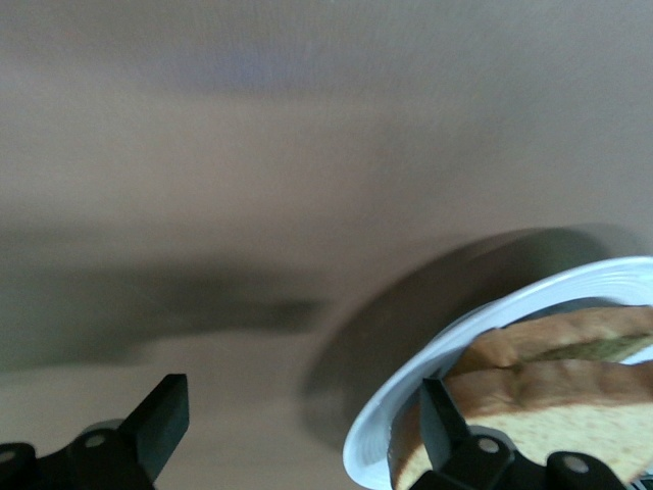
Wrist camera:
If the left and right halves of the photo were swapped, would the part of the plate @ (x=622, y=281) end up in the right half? no
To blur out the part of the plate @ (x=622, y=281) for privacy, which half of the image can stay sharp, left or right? left
